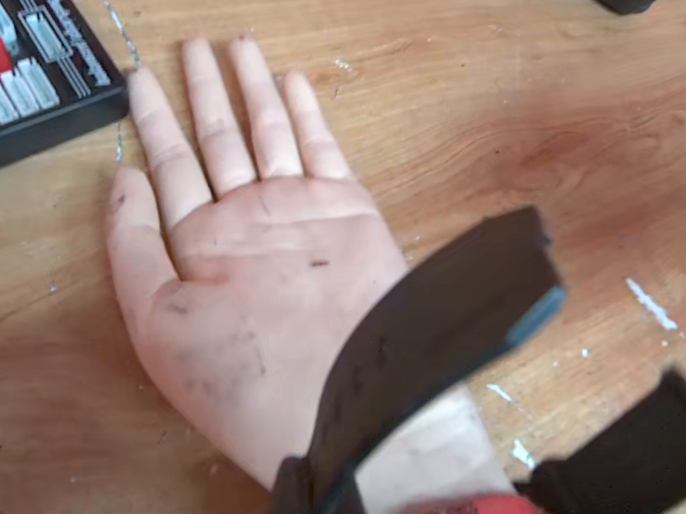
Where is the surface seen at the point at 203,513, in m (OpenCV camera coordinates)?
(-0.041, 0.069, 0.162)

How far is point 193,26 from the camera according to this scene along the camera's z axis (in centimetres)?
23.1

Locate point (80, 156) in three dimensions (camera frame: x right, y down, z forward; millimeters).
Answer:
(-99, -36, 189)

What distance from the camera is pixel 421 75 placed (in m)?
0.27

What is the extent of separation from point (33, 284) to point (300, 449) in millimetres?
100

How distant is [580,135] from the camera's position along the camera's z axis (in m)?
0.29

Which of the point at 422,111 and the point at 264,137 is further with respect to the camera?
the point at 422,111

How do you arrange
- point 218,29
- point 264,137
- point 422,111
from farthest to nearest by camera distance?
point 422,111, point 218,29, point 264,137

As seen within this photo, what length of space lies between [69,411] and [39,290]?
3.8 cm

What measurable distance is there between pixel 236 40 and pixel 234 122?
0.141 ft

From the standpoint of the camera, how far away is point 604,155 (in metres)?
0.29

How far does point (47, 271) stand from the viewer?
0.560 ft

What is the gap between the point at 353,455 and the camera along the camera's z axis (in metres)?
0.07

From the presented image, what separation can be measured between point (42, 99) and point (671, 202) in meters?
0.30

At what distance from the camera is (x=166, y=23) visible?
0.744ft

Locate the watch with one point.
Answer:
(418, 326)

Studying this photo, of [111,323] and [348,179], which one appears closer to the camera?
[111,323]

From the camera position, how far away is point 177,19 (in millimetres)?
230
